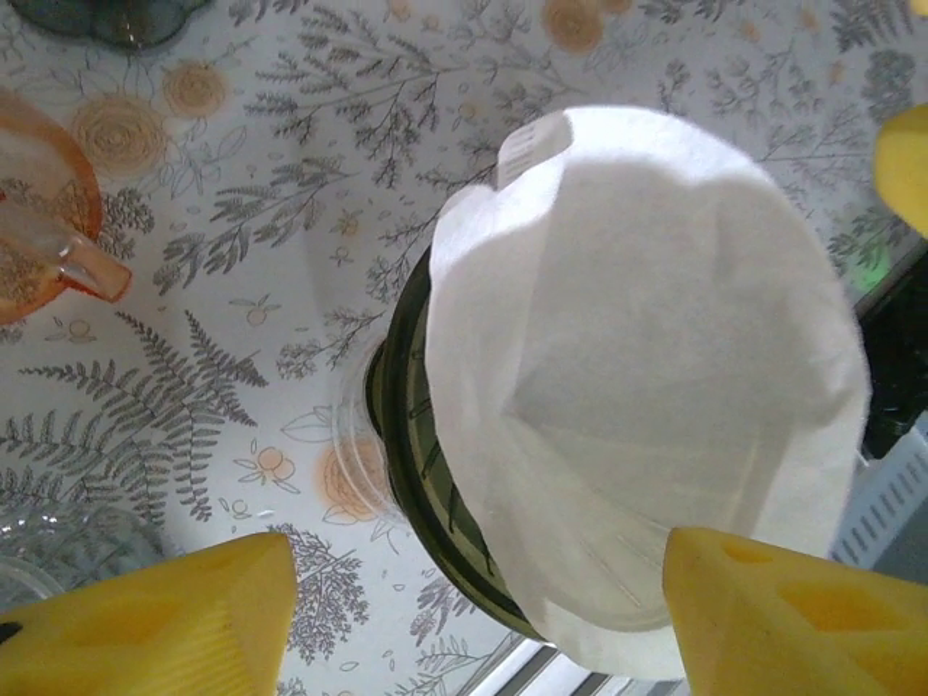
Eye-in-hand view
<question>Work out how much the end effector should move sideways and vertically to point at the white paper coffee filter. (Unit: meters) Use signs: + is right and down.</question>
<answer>0.031, -0.043</answer>
